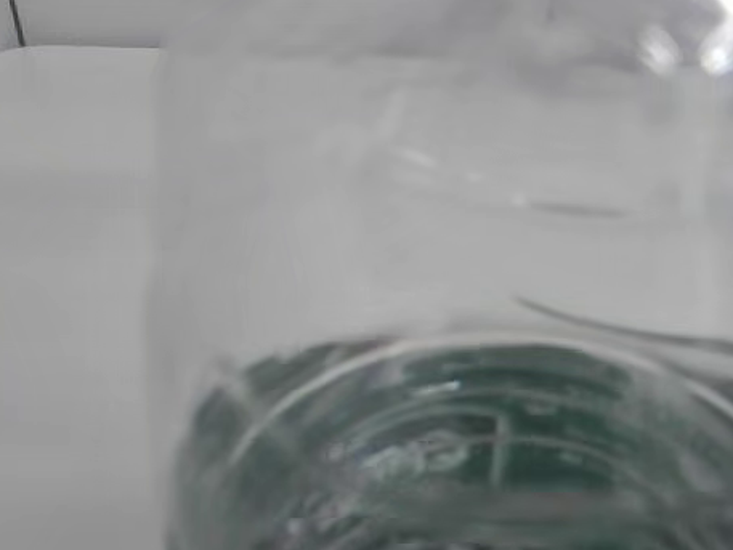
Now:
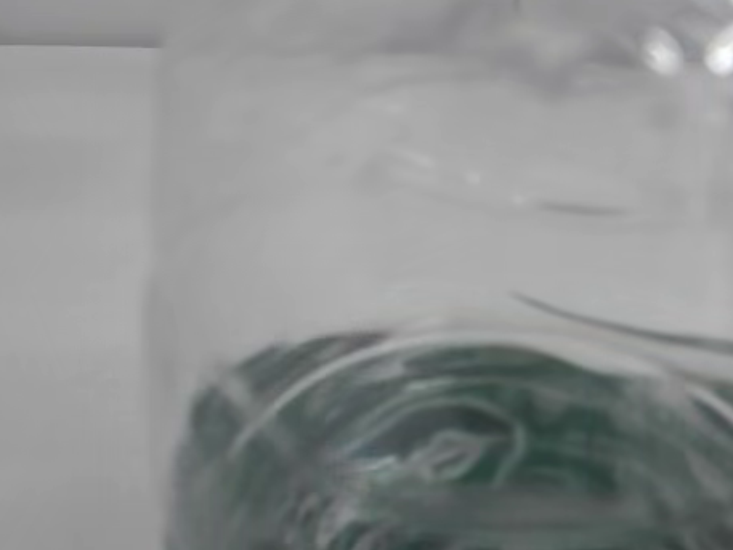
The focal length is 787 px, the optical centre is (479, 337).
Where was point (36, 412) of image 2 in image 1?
[76, 407]
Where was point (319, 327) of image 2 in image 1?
[354, 330]
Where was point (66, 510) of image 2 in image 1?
[105, 505]
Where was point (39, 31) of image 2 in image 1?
[81, 32]
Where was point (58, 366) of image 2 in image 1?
[98, 362]
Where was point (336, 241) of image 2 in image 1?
[370, 245]
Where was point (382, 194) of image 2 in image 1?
[416, 199]
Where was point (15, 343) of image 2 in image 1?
[56, 339]
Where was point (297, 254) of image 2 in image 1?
[332, 257]
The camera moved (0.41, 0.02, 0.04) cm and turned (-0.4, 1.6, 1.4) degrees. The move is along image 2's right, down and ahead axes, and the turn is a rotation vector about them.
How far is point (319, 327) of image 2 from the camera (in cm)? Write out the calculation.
Match in image 1: (354, 330)
Lens distortion: small
Without the rotation = (354, 330) rotated by (0.4, -1.6, -1.4) degrees = (331, 328)
Shift in x = 331 - 319 = 12 px
Pixels from centre = 331 - 479 = -148 px
Depth = (focal length · move right - pixels from centre · move ahead) / shift = (787 · 0.41 - (-148) · 0.04) / 12 = (322.67 - (-5.92)) / 12 = 328.59 / 12 = 27.4 cm
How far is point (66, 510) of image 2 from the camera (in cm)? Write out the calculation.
Match in image 1: (105, 505)
Lens distortion: small
Without the rotation = (105, 505) rotated by (0.4, -1.6, -1.4) degrees = (83, 511)
Shift in x = 83 - 66 = 17 px
Pixels from centre = 83 - 479 = -396 px
Depth = (focal length · move right - pixels from centre · move ahead) / shift = (787 · 0.41 - (-396) · 0.04) / 17 = (322.67 - (-15.84)) / 17 = 338.51 / 17 = 19.9 cm
